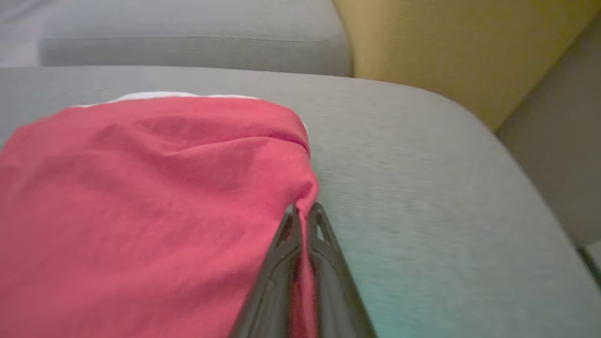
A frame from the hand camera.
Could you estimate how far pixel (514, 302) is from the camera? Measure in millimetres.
133 mm
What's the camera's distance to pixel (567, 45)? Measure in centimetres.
35.0 cm
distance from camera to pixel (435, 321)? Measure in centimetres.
12.2 cm
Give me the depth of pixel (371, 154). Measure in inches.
8.2 in
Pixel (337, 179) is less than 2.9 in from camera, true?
No
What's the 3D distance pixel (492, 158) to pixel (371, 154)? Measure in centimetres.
12.5 cm
